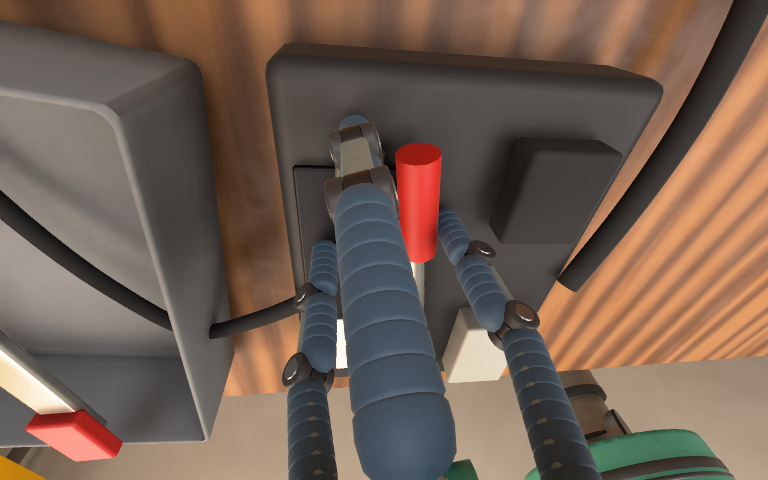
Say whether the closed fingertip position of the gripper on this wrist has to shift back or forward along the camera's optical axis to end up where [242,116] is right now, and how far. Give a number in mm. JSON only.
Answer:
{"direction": "forward", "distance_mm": 28}

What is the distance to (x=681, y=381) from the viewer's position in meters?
1.55

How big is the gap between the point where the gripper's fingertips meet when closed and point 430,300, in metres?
0.10

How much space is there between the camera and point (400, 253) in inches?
2.59

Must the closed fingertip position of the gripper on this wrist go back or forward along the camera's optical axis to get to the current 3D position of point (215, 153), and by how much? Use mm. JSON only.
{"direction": "forward", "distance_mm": 41}

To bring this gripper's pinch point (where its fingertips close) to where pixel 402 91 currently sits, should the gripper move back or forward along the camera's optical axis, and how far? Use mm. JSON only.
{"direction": "back", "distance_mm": 24}

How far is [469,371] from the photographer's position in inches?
10.90

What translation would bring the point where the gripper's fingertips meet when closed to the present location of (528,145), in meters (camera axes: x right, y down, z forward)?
(0.077, -0.035, -0.013)

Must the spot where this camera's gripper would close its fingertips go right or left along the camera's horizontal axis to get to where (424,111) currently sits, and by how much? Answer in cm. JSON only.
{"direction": "right", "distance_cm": 2.4}

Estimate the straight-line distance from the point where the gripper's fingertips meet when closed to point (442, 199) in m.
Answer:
0.04

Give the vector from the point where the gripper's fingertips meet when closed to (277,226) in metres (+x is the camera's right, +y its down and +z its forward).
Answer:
(-0.083, 0.003, 0.083)

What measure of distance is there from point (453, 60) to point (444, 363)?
0.25m

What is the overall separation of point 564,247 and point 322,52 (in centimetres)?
20.1

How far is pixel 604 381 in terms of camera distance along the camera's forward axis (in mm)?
1528

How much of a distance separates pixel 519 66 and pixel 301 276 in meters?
0.18

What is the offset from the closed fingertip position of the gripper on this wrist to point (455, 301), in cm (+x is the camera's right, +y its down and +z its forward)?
(6.1, 6.3, 7.9)

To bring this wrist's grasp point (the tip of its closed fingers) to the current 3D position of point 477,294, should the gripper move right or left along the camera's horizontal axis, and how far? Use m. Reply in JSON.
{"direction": "right", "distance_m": 0.045}

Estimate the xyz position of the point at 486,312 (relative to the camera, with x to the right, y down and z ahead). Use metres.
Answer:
(0.043, 0.030, 0.133)

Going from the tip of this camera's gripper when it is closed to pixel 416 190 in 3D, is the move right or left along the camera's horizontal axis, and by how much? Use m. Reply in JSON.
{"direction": "right", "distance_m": 0.019}

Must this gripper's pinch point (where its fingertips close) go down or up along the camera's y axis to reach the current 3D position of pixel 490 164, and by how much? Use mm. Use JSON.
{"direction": "up", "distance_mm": 29}
